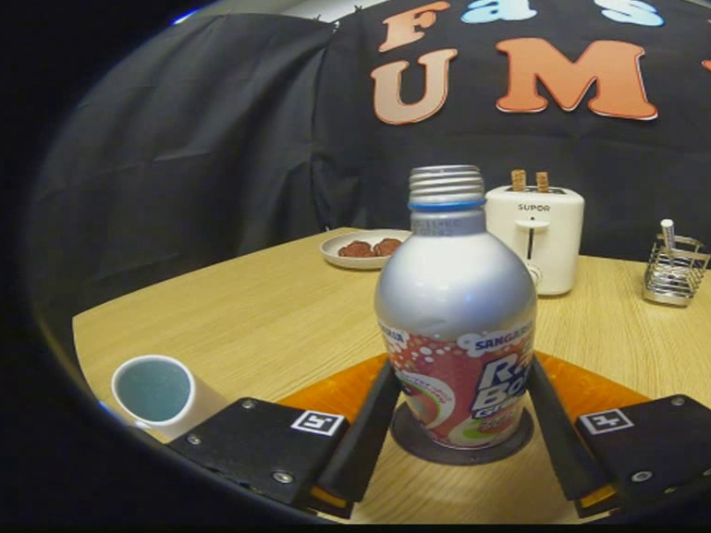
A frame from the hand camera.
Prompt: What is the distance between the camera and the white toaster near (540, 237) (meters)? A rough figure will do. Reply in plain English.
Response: 0.32 meters from the camera.

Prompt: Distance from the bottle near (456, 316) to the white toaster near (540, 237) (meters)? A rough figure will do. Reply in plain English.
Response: My estimate is 0.30 meters.

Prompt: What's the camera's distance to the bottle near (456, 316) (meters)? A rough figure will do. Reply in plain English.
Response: Depth: 0.09 meters.

